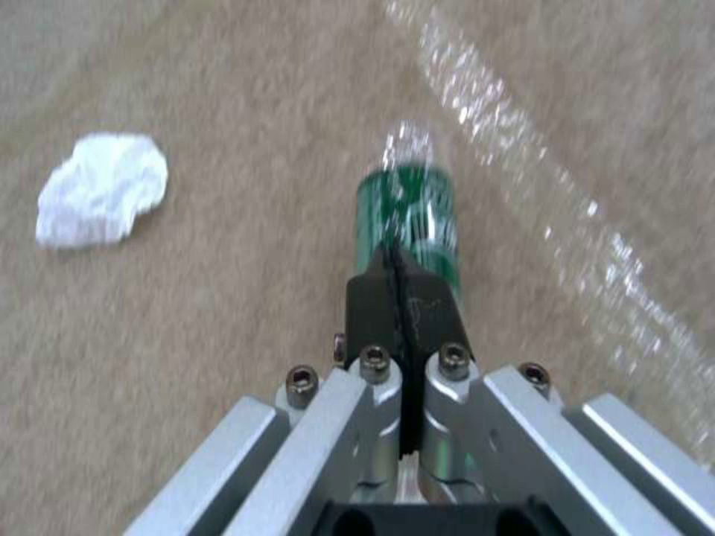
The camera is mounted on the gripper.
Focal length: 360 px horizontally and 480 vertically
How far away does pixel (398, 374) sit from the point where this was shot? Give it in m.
0.093 m
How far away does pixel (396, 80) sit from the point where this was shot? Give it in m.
0.303 m
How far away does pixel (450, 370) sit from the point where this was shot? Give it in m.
0.090 m
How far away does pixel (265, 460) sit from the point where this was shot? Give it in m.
0.072 m
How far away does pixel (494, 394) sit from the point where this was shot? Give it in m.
0.076 m
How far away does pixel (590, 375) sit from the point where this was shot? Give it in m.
0.206 m
